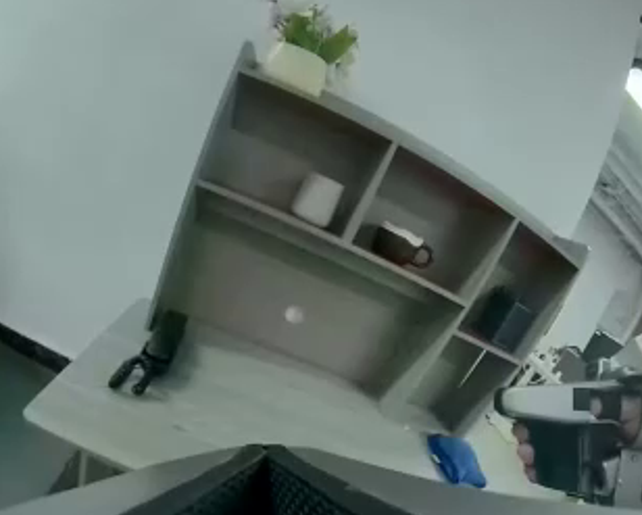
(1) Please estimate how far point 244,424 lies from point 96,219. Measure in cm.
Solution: 62.4 cm.
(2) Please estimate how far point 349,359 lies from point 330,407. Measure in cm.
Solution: 17.5 cm.
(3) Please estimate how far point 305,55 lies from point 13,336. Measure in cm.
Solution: 120.2 cm.
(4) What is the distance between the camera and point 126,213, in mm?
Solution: 683 mm.
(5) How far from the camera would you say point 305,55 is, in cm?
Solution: 52.4 cm.
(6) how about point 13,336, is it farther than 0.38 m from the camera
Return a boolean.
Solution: True
